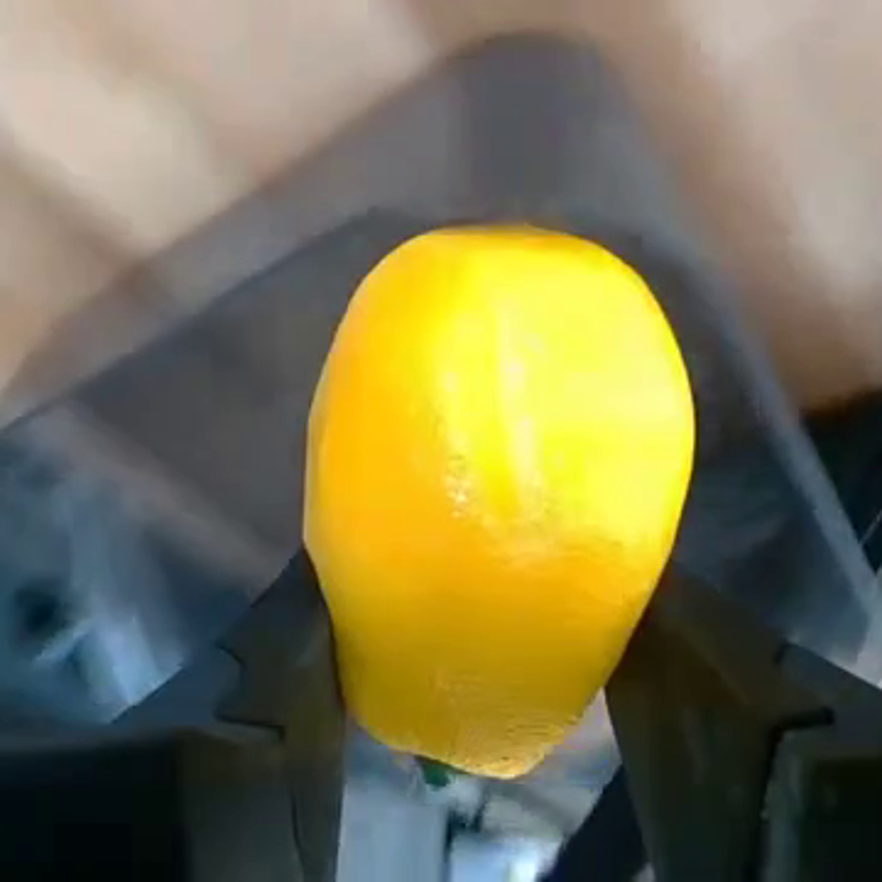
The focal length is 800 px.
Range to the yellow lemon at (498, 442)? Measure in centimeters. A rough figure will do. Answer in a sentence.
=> The range from the camera to the yellow lemon at (498, 442) is 7cm.
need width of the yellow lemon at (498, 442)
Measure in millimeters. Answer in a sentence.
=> Width-wise, the yellow lemon at (498, 442) comes in at 40mm.
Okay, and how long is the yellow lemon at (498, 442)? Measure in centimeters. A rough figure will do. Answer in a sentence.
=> The object referred to as the yellow lemon at (498, 442) is roughly 6cm long.
